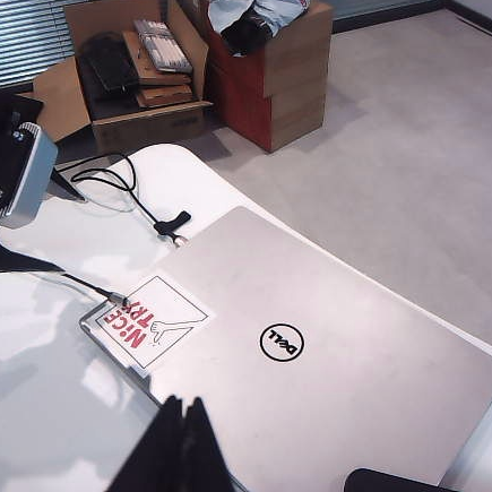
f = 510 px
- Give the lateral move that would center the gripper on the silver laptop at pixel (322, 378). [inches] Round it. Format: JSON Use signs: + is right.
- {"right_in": 3}
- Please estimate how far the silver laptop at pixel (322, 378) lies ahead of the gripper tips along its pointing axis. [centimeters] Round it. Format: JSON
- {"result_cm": 24}
